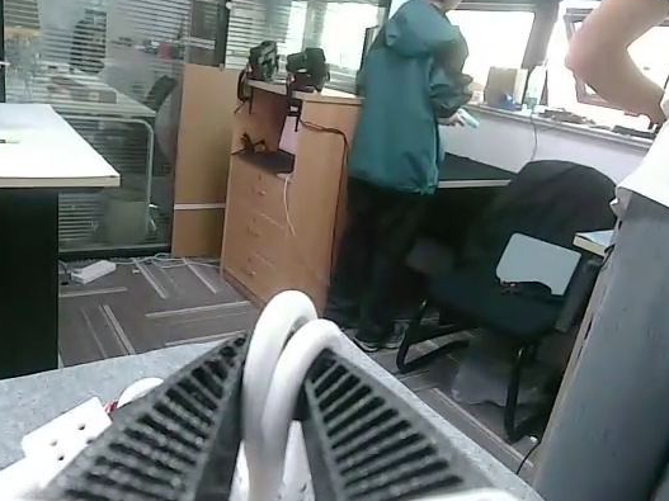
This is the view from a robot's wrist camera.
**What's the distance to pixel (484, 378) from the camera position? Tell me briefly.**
Close to 1.88 m.

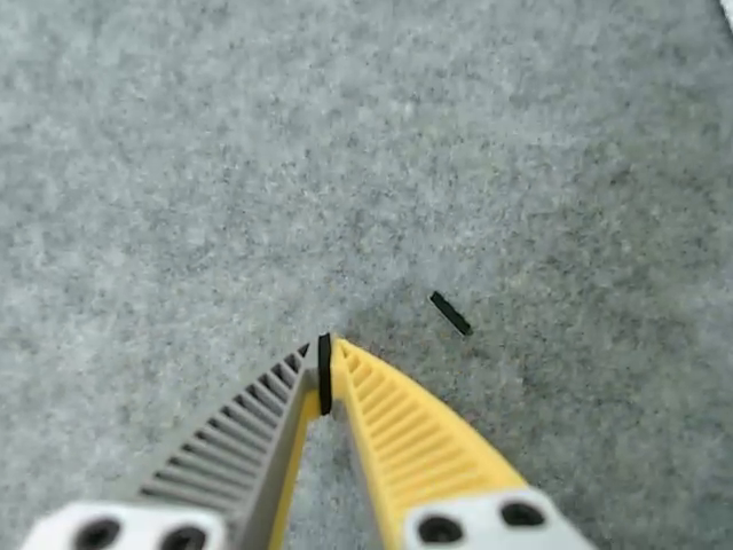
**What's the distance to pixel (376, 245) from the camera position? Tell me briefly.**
Close to 0.13 m.

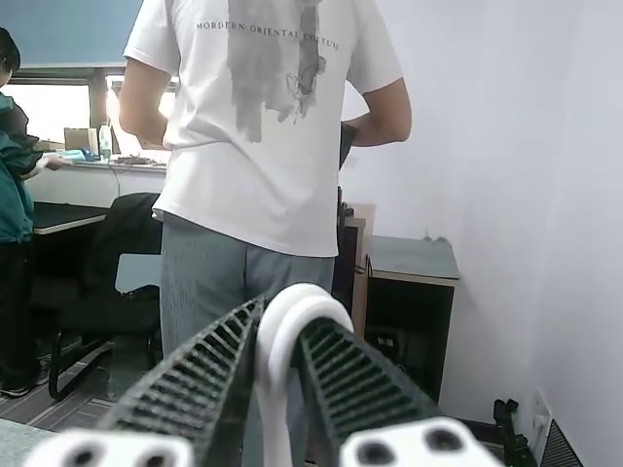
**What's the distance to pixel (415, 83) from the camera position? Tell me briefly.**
Close to 1.59 m.

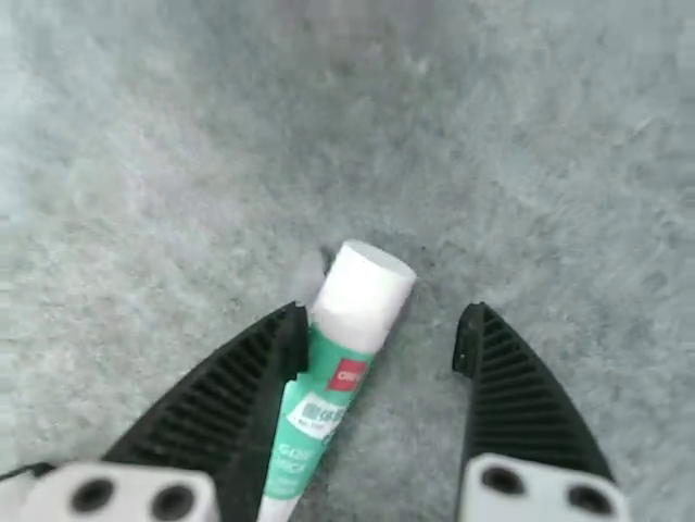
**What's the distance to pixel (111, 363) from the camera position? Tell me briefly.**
Close to 0.14 m.

